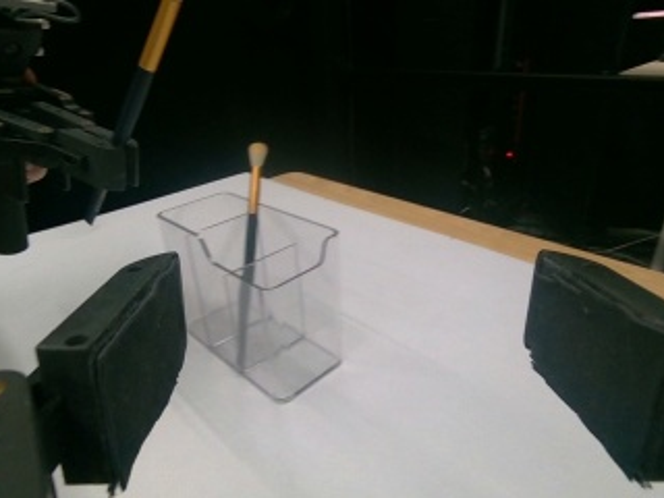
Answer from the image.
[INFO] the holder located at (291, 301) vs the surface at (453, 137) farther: the surface at (453, 137)
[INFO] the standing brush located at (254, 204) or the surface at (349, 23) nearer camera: the standing brush located at (254, 204)
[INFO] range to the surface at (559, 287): 3.3 inches
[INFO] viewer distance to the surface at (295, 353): 11.2 inches
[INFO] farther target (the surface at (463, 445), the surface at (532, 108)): the surface at (532, 108)
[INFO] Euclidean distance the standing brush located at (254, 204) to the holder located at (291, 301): 3.7 inches
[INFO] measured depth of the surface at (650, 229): 64.3 inches
